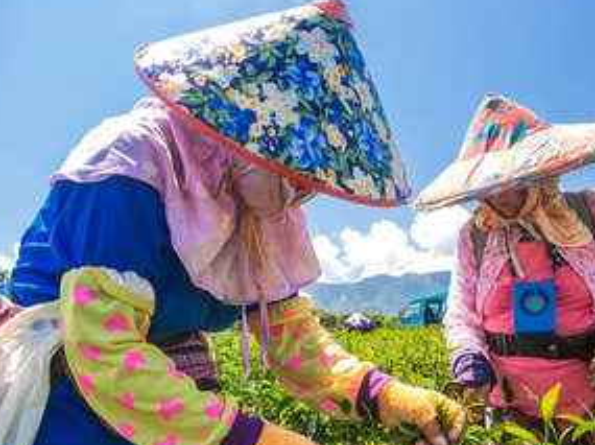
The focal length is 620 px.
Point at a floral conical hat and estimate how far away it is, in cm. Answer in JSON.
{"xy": [287, 99], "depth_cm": 74.6}
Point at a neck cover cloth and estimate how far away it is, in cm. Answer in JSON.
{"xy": [207, 203], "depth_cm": 84.3}
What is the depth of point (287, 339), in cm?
111.9
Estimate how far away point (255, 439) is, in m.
0.791
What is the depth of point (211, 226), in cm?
84.0
